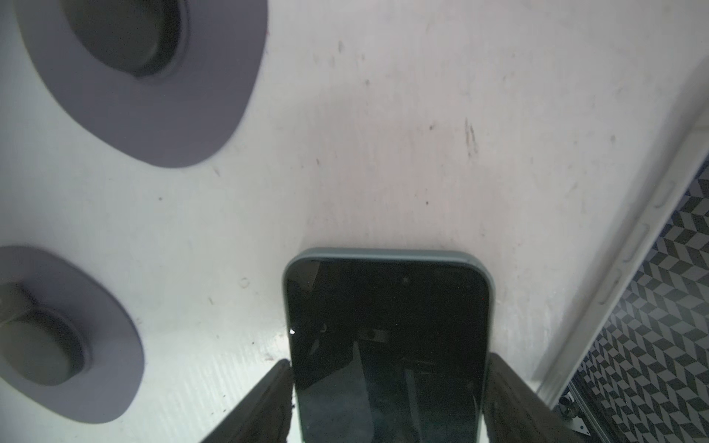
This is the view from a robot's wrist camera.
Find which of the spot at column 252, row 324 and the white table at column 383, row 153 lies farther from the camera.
spot at column 252, row 324

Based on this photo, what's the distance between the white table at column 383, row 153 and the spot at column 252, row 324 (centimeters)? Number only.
8.2

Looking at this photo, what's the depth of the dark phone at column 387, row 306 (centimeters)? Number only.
8.5

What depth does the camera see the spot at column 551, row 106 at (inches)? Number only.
2.9

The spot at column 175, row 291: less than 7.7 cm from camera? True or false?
false

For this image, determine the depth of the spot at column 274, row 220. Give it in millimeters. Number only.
90

